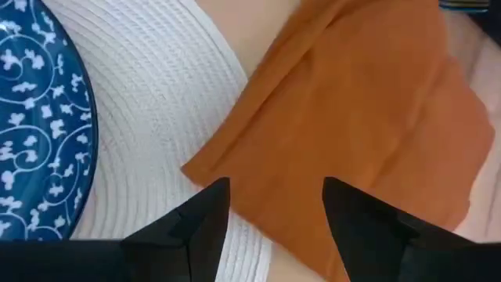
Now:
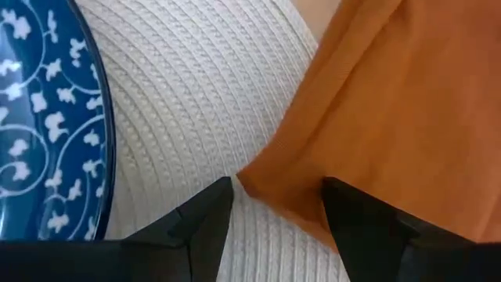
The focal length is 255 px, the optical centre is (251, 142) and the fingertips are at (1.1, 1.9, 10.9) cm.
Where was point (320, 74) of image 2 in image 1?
[245, 100]
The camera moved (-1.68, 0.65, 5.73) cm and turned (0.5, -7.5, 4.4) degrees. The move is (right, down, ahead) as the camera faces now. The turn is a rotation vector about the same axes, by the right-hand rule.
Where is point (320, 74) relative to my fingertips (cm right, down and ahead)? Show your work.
Match in image 1: (245, 100)
Lens distortion: small
With the camera's turn undone = (245, 100) rotated by (-0.5, 7.5, -4.4) degrees = (275, 101)
Shift in x = 275 - 320 = -45 px
Pixels from centre = 275 - 251 = 24 px
Depth = (focal length * move right - pixels from centre * move ahead) / shift = (255 * (-1.68) - 24 * 5.73) / (-45) = (-428.4 - 137.52) / (-45) = -565.92 / (-45) = 12.6 cm
Right of the camera = (x - centre x) * depth / focal length = (320 - 251) * 12.6 / 255 = 3.4 cm
Down from the camera = (y - centre y) * depth / focal length = (74 - 142) * 12.6 / 255 = -3.4 cm
From the fingertips = (right, down, depth) - fingertips = (3.4, -3.4, 12.6) - (1.1, 1.9, 10.9) = (2.3, -5.3, 1.7) cm
If I closed now, would that point be between the fingertips? no
